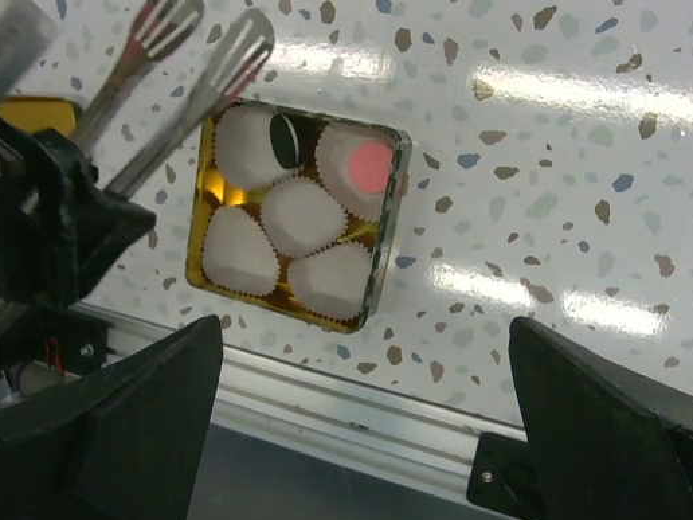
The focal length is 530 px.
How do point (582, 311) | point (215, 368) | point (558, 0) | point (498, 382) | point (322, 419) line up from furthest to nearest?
point (322, 419) > point (498, 382) > point (582, 311) > point (558, 0) > point (215, 368)

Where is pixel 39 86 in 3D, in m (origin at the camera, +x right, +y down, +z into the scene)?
(-0.321, -0.181, 0.563)

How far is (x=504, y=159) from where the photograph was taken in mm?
426

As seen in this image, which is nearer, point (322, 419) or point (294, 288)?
point (294, 288)

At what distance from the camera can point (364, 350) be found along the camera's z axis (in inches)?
19.48

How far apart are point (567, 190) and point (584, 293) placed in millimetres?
86

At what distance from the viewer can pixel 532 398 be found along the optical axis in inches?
5.01

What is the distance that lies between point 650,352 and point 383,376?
22.9 centimetres

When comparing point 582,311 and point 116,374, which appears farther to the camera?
point 582,311

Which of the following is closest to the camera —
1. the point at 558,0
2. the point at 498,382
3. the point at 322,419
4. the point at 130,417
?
the point at 130,417

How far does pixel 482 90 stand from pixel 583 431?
37.3 cm

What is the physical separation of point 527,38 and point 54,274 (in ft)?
1.196

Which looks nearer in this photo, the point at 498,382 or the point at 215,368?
the point at 215,368

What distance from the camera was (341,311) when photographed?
1.532 feet

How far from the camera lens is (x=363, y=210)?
1.458 feet

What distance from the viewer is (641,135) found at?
39.0cm

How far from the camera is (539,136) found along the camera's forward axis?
414 millimetres

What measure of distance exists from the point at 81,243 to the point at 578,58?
0.366 metres

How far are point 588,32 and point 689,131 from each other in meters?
0.105

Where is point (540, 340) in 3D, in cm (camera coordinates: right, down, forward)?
(4.6, 1.9, 12.2)

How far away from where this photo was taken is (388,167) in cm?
44.3

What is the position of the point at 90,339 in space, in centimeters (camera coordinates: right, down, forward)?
(-28.1, 8.7, 58.8)

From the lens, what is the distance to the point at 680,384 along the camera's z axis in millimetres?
410
